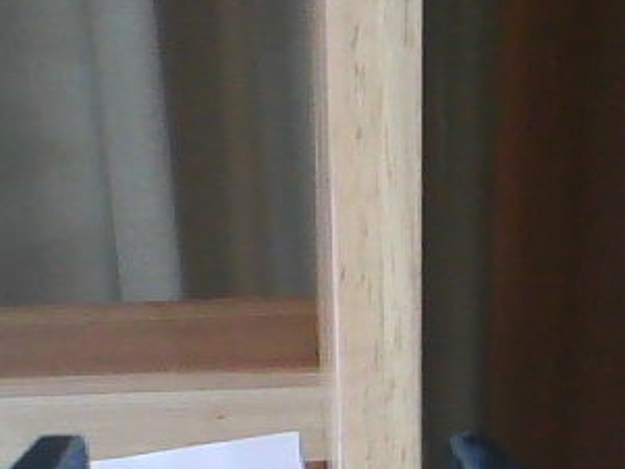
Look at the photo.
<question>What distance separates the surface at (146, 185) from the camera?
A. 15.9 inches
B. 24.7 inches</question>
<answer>B.</answer>
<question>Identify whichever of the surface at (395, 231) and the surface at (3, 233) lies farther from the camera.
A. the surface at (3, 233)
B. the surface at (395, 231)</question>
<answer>A.</answer>
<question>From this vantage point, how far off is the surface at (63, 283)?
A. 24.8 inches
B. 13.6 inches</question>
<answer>A.</answer>
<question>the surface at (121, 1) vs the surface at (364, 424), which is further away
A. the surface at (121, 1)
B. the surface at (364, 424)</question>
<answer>A.</answer>
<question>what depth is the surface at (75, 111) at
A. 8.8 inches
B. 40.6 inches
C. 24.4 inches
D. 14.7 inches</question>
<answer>C.</answer>
